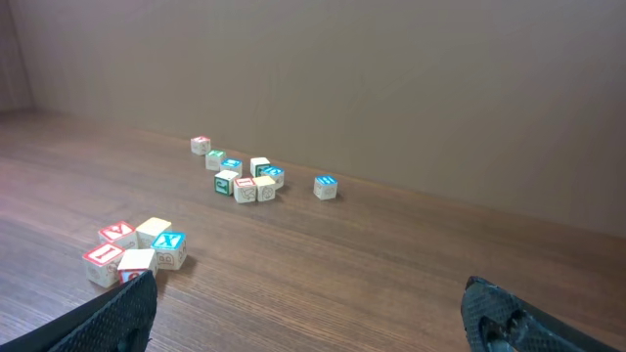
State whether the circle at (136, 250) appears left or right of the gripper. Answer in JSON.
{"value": "left"}
